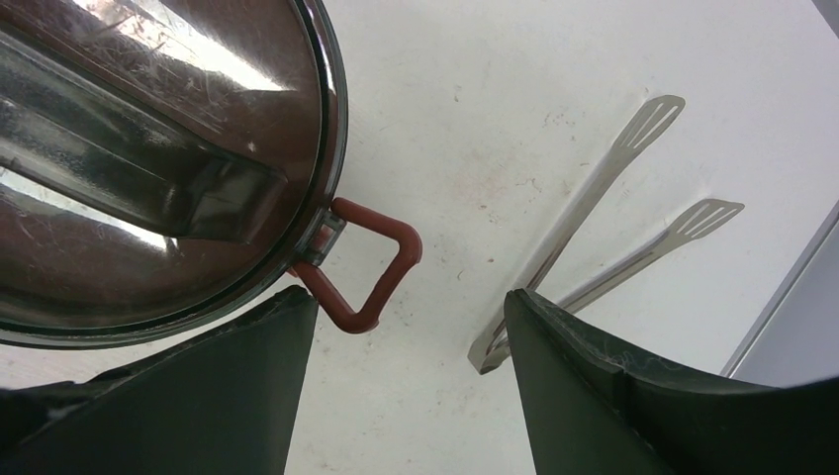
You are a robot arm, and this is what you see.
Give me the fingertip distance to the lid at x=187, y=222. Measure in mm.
73 mm.

